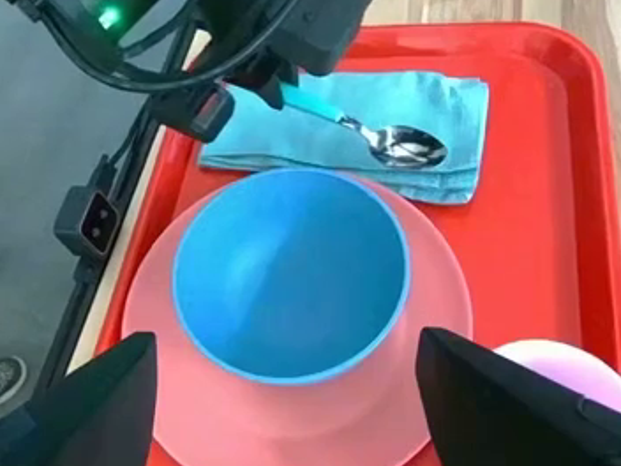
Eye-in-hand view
Please estimate the fingertips' distance from the spoon at 404,147. [m] Number only.
=> 0.395
The teal napkin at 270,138 — how far ahead of the fingertips along the approach axis (m)? Number only.
=> 0.411
